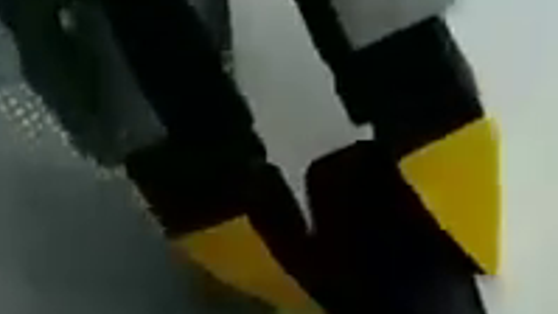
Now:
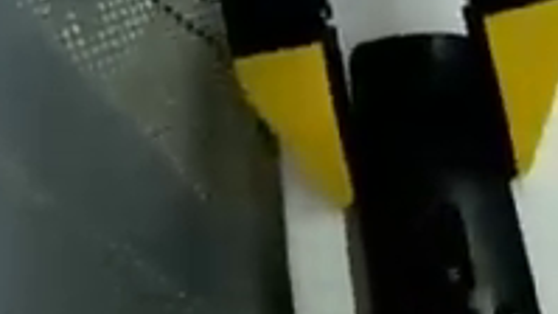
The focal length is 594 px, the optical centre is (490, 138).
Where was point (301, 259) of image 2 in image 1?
out of view
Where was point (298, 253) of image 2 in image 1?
out of view
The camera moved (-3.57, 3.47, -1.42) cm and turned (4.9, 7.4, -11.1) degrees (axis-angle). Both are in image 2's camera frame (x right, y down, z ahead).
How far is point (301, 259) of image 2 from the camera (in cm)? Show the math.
Match in image 1: out of view, so can't triangulate
Estimated depth ~ 15.7 cm
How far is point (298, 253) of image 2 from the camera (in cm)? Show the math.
Match in image 1: out of view, so can't triangulate
Estimated depth ~ 15.7 cm
